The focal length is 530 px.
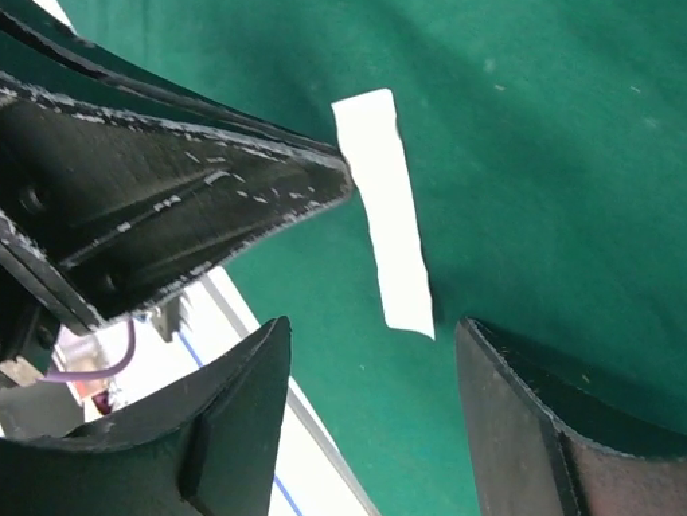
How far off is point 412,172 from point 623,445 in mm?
92

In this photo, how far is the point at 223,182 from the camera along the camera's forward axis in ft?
0.476

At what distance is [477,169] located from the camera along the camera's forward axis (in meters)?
0.122

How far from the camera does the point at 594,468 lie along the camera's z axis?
54mm

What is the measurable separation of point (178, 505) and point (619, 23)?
0.327ft

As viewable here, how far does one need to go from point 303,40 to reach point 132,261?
0.264 ft

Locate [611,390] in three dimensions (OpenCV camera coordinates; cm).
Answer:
(5.9, 2.9, 11.3)

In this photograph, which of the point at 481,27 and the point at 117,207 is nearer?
the point at 481,27

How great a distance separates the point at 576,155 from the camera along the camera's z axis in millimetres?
101

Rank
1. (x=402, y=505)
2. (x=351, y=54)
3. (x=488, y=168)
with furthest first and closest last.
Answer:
(x=402, y=505)
(x=351, y=54)
(x=488, y=168)

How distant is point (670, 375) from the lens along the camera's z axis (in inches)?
3.95

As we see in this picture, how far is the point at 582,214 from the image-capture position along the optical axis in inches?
4.08

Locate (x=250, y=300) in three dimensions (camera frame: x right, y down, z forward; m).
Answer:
(-0.045, 0.021, 0.262)

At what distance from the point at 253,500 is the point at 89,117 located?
90 millimetres

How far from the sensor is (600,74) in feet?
0.300

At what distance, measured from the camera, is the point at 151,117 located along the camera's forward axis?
0.419ft

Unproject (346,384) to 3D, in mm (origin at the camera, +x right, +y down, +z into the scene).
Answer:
(1, 52, 214)

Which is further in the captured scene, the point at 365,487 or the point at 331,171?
the point at 365,487

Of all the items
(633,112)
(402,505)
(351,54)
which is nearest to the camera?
(633,112)

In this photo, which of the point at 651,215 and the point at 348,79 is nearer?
the point at 651,215

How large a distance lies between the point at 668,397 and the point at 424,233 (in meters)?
0.070

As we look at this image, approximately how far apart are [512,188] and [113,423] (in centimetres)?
9.0

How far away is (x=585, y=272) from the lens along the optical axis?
0.108 m
